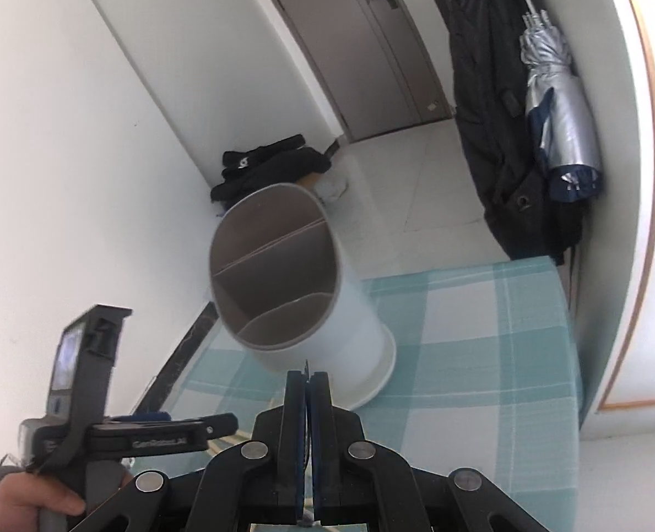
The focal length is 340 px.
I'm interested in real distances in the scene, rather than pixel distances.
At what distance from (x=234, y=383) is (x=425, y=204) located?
1222mm

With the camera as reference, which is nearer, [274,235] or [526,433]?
[526,433]

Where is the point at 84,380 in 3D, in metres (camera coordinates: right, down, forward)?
(-0.148, 0.067, 0.159)

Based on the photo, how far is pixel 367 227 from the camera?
144.0 centimetres

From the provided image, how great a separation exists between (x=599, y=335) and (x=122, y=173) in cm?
142.3

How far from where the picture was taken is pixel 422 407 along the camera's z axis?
0.257 m

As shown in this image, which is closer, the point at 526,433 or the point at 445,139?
the point at 526,433

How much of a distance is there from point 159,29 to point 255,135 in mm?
833

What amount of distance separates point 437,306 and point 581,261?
37.1 centimetres

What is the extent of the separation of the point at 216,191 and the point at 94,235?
57.5 cm

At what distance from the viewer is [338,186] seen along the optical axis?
72.39 inches

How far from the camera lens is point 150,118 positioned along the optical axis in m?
1.181

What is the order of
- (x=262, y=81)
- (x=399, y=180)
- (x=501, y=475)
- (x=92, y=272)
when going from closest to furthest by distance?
(x=501, y=475) → (x=92, y=272) → (x=399, y=180) → (x=262, y=81)

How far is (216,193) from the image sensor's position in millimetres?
1399

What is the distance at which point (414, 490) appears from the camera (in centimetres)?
6.0

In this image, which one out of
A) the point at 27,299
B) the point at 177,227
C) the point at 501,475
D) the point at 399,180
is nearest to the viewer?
the point at 501,475

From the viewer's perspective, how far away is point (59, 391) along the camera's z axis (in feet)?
0.538

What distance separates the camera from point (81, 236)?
92.1cm

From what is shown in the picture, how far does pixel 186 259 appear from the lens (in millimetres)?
1293

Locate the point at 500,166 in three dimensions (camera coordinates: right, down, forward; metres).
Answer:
(0.239, -0.141, 0.413)

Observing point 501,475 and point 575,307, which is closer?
point 501,475

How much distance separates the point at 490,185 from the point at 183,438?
19.13 inches

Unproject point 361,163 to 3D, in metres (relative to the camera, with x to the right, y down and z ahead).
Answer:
(0.225, -0.664, 2.134)
